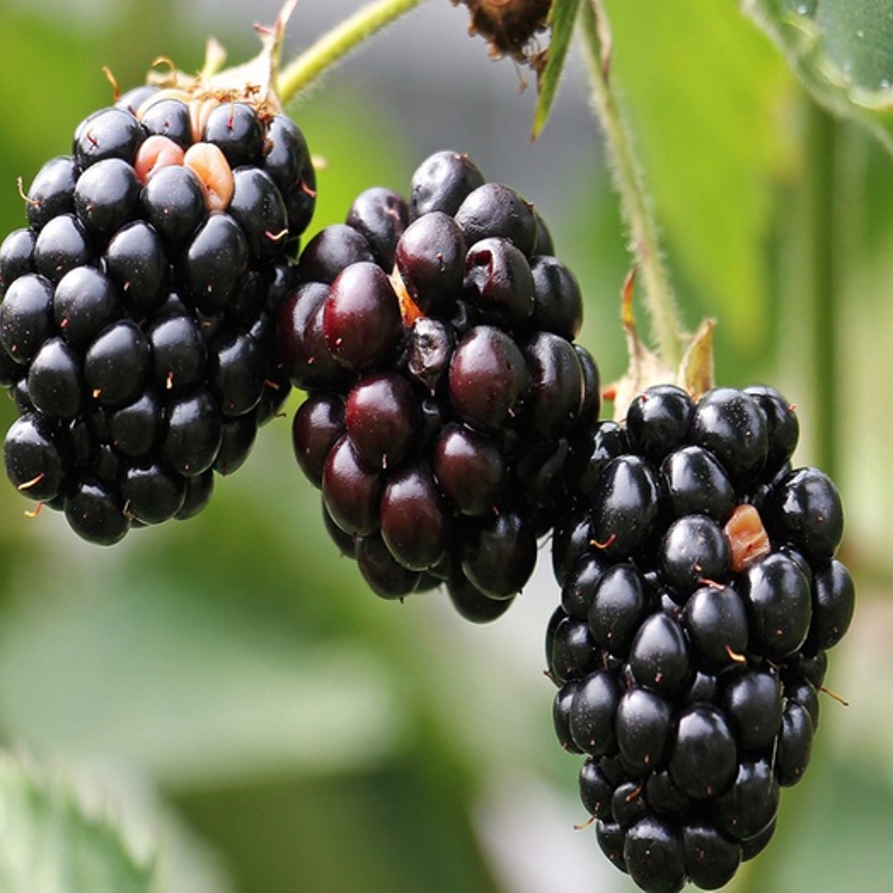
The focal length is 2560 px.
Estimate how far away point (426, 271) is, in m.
0.137
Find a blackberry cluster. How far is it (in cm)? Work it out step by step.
Position in the image: (438, 384)
Opposite edges: (432, 155), (466, 616)
Size in pixels = sqrt((466 - 432)^2 + (616 - 155)^2) = 462 px
True size: about 2.5 cm
Distance = focal length * true size / size in pixels = 2560 * 2.5 / 462 = 13.9 cm
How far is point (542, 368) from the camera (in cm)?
13.7
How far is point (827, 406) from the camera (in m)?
0.178
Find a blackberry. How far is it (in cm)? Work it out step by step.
Position in the image: (149, 305)
Opposite edges: (80, 534), (213, 91)
Size in pixels = sqrt((213 - 80)^2 + (534 - 91)^2) = 463 px
True size: about 2.5 cm
Distance = focal length * true size / size in pixels = 2560 * 2.5 / 463 = 13.8 cm
